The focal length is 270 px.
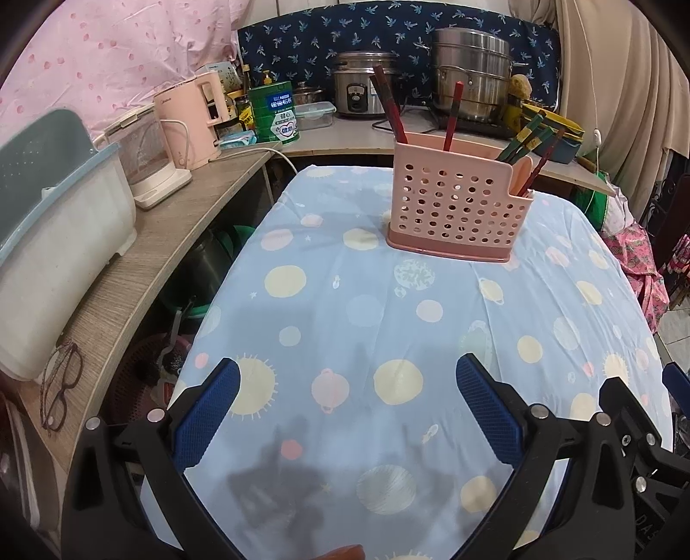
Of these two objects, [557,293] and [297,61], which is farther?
[297,61]

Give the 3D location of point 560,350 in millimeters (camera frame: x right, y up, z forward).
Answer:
(250, -83, 225)

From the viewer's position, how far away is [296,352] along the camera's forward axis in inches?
10.10

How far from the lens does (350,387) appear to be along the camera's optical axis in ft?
0.753

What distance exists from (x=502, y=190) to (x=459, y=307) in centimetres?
14.8

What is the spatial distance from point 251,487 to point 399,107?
42.43 inches

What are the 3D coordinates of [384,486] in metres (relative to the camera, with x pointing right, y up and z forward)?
(0.032, -0.168, 0.165)

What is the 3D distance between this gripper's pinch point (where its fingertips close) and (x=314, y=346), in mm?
137

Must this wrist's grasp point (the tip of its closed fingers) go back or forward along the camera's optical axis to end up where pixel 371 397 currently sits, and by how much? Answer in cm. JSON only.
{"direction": "forward", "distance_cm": 9.2}

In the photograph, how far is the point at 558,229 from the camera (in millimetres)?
381

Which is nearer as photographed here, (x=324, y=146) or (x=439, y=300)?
(x=439, y=300)

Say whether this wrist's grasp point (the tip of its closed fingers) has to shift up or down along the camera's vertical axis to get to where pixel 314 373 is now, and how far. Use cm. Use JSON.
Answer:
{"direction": "down", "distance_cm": 5.5}

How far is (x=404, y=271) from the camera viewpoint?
0.322 m

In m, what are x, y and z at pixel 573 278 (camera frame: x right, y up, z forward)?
(0.349, 0.001, 0.294)

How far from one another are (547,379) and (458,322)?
12.5 cm

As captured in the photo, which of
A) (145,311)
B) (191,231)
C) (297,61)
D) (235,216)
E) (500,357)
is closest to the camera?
(500,357)

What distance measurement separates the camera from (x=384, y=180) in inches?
19.31

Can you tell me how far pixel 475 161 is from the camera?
0.790ft

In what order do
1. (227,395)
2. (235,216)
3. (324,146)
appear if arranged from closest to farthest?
1. (227,395)
2. (324,146)
3. (235,216)

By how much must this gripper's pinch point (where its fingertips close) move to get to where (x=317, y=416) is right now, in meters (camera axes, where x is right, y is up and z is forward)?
(-0.025, -0.087, 0.081)

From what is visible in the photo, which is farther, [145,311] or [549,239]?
[549,239]

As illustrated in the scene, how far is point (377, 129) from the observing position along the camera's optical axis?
0.717 metres

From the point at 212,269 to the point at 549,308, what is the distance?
0.669m

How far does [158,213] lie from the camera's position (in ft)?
1.365

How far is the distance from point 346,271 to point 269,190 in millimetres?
501

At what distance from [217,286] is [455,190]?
1.867 ft

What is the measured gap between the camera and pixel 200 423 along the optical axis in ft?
0.230
